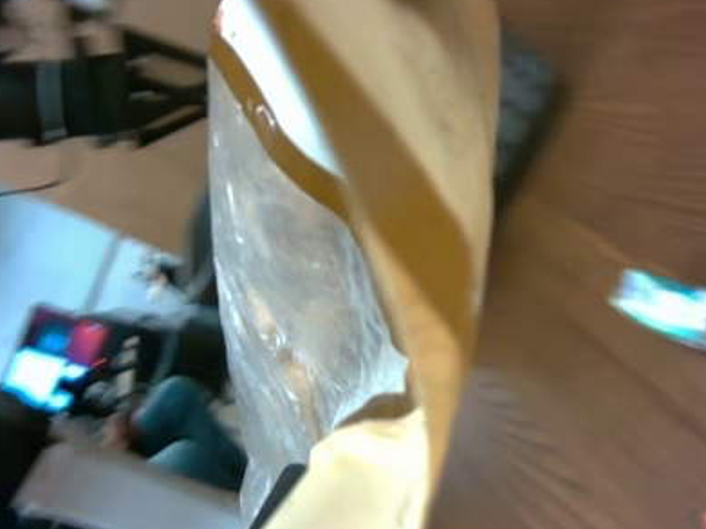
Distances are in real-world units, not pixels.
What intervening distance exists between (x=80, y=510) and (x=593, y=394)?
0.399 meters

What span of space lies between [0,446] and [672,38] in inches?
25.65

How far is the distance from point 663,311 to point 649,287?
0.022 m

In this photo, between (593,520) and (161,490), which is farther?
(161,490)

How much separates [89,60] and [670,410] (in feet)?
1.637

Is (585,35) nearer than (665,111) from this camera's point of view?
No

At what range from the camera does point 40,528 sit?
42.0 centimetres

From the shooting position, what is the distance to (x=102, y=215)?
2.825 ft

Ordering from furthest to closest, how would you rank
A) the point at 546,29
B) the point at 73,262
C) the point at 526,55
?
the point at 73,262
the point at 546,29
the point at 526,55

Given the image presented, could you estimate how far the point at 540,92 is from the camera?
1.993 feet

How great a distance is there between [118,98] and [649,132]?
45.1 cm

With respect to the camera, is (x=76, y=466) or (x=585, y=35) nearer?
(x=76, y=466)

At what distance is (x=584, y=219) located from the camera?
54.7 centimetres

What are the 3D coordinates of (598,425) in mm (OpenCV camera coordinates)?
(185, 122, 445)

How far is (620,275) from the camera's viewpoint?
48.6 centimetres

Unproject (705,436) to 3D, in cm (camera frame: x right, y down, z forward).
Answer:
(22.4, 11.0, 37.7)

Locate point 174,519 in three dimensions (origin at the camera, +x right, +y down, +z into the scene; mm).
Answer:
(-141, 201, 450)

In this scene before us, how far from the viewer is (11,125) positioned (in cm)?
44.4

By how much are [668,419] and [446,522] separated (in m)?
0.230

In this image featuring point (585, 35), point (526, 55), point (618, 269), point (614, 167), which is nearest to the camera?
point (618, 269)

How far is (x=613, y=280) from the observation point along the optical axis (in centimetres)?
49.0

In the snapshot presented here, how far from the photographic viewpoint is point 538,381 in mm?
514

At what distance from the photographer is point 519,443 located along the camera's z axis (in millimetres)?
504
